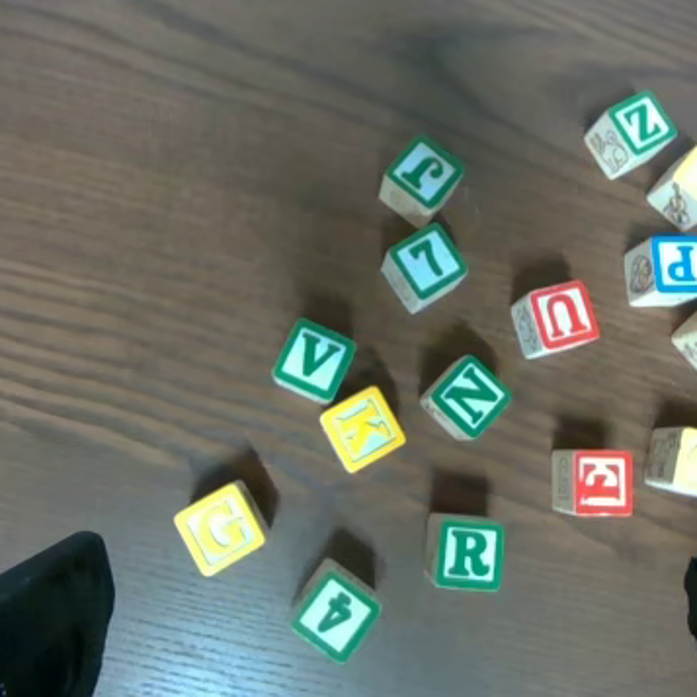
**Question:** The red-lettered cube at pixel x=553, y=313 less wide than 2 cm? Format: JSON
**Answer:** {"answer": false}

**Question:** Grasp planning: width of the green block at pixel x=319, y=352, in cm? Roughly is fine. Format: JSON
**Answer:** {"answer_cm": 3}

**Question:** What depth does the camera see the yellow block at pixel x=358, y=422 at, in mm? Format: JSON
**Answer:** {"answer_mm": 289}

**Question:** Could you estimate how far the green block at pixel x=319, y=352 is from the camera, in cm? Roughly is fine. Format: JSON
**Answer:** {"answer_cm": 29}

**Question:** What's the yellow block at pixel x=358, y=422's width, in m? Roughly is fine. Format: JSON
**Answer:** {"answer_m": 0.03}

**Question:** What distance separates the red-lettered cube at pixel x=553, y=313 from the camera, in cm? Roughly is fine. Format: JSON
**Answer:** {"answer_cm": 31}

